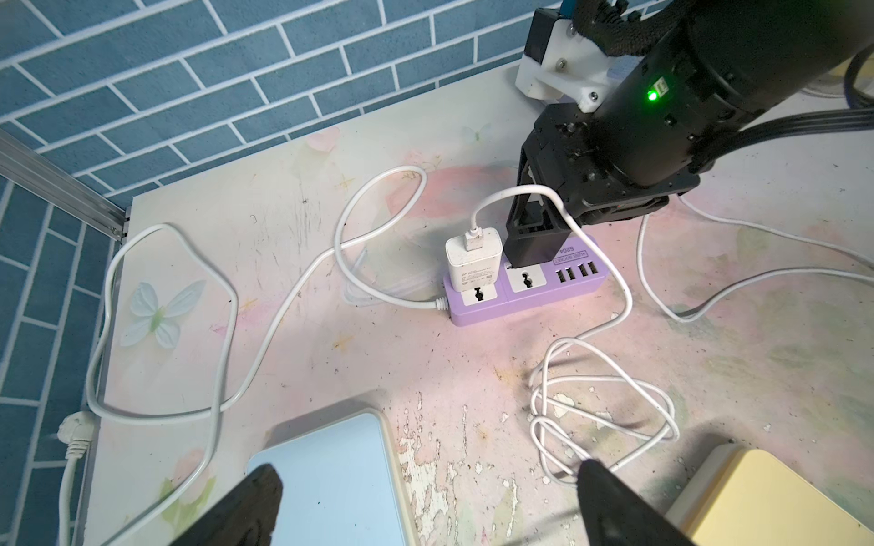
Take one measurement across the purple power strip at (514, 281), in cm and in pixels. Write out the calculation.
True size ≈ 15.0 cm
Edges: (448, 300), (599, 259)
Size in pixels = sqrt((599 - 448)^2 + (300 - 259)^2) = 156 px
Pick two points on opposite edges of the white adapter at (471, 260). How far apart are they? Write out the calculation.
True size ≈ 4.2 cm
Edges: (449, 266), (502, 252)
Size in pixels = sqrt((502 - 449)^2 + (266 - 252)^2) = 55 px
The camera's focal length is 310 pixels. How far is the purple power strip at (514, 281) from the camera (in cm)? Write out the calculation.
Distance = focal length * true size / size in pixels = 310 * 15.0 / 156 = 29.8 cm
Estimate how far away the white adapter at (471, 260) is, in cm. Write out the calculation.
Distance = focal length * true size / size in pixels = 310 * 4.2 / 55 = 23.7 cm
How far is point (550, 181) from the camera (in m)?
0.186
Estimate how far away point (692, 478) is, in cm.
24.9
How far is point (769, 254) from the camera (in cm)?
31.1
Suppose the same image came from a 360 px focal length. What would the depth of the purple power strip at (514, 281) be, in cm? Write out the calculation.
Distance = focal length * true size / size in pixels = 360 * 15.0 / 156 = 34.6 cm
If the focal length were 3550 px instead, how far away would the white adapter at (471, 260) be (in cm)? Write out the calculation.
Distance = focal length * true size / size in pixels = 3550 * 4.2 / 55 = 271.1 cm
